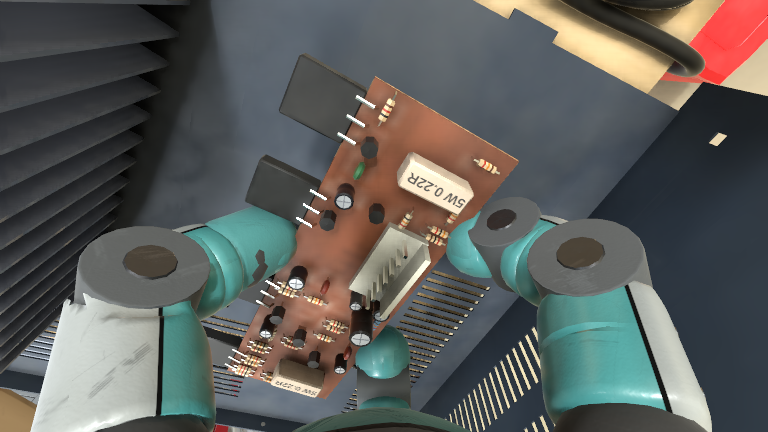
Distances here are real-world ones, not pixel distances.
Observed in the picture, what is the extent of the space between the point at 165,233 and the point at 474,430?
0.21m

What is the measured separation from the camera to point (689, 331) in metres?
0.12

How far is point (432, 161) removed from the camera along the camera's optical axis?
93 millimetres

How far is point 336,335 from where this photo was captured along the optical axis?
0.13 metres

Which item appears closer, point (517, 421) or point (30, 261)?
point (30, 261)

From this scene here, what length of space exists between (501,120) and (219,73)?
0.12m

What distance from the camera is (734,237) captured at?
4.42 inches

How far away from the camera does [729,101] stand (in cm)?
12.7

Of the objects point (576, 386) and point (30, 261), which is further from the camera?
point (30, 261)

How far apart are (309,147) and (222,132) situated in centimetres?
3.8

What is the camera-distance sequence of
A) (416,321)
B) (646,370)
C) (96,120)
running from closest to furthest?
(646,370) → (96,120) → (416,321)

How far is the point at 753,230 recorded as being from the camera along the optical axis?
10.8 cm

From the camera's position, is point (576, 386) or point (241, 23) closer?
point (576, 386)

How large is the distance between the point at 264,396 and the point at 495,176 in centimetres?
24.8

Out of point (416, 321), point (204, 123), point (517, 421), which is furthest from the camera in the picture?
point (416, 321)

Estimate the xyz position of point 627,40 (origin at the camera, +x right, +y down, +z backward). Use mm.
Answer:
(96, -69, -131)

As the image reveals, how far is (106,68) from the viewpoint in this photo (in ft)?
0.34

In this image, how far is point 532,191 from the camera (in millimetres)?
164

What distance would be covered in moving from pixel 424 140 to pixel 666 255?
4.50 inches

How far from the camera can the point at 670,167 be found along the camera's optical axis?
0.14 metres

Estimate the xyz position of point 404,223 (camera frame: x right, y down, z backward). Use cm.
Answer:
(0.6, 0.2, -10.1)

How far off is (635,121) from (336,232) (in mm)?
141

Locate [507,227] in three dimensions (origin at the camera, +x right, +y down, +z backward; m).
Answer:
(0.035, 0.003, -0.093)
